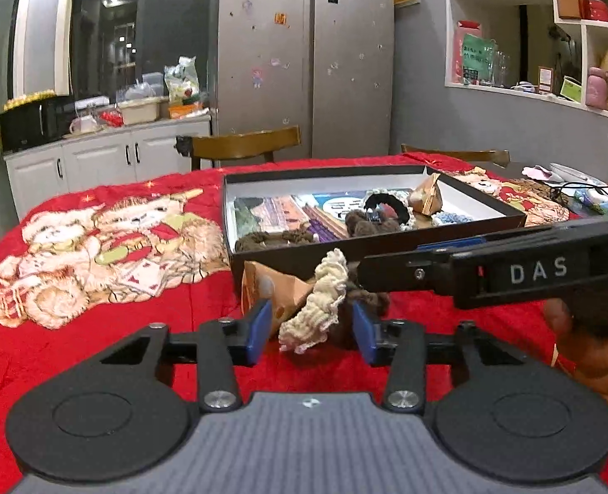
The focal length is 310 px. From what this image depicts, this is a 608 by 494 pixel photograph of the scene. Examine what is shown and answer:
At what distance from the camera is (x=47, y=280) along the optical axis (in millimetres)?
236

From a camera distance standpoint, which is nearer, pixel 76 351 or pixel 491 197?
pixel 76 351

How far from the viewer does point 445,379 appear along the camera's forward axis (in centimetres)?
16.1

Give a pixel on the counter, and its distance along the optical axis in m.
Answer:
(104,305), 0.218 m

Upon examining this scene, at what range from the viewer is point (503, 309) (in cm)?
21.2

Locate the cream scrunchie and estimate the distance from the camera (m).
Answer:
(317,305), 0.172 m

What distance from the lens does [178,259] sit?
0.930ft

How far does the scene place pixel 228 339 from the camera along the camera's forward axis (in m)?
0.099

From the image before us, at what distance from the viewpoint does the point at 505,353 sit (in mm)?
74

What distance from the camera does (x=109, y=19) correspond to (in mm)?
1402

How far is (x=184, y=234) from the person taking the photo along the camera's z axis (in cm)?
33.2

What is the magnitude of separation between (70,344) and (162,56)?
84.28 inches

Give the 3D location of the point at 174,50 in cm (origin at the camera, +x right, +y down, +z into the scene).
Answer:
(-88.4, -129.8, 165.8)

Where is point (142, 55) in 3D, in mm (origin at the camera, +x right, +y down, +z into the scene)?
(-1111, -1273, 1611)

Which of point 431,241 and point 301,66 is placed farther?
point 301,66

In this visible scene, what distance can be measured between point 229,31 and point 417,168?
114.8 centimetres

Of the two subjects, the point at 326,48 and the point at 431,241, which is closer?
the point at 431,241

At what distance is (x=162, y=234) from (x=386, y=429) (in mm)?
336

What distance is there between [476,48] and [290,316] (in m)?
1.442
